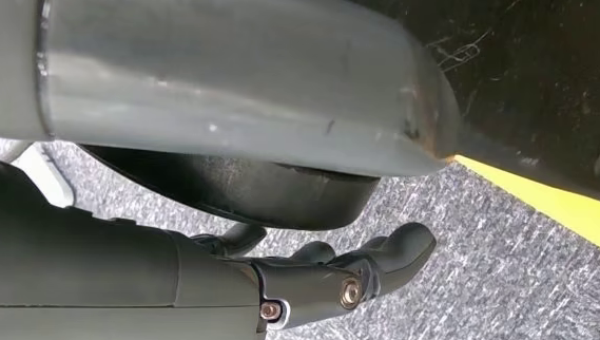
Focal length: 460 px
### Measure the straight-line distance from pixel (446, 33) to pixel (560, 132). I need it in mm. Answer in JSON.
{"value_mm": 52}

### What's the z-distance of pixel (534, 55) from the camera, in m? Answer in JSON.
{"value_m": 0.110}

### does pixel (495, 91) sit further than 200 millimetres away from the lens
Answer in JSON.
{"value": false}

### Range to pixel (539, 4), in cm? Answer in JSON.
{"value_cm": 10.4}

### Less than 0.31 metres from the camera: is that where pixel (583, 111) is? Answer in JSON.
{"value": true}

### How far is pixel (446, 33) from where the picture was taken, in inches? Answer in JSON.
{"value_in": 3.9}

